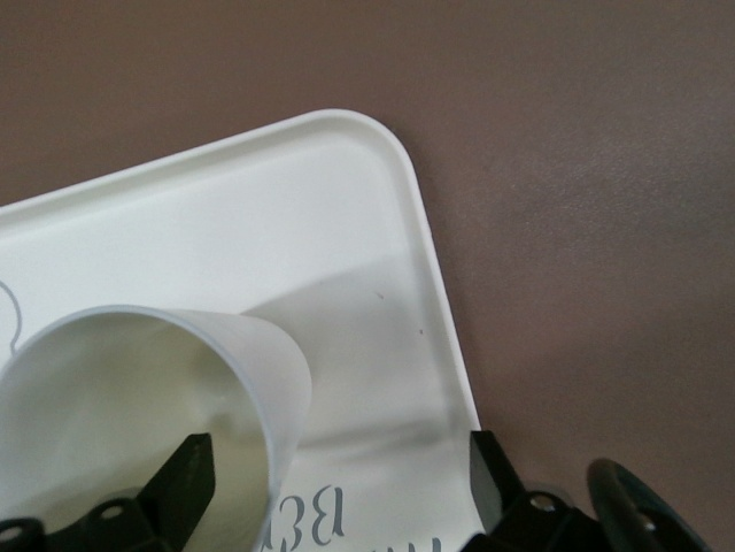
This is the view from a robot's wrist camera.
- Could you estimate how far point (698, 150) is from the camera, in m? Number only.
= 0.17
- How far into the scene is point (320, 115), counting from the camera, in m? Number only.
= 0.17
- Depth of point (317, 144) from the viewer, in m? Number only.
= 0.18
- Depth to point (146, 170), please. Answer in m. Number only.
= 0.18
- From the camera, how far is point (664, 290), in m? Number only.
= 0.17
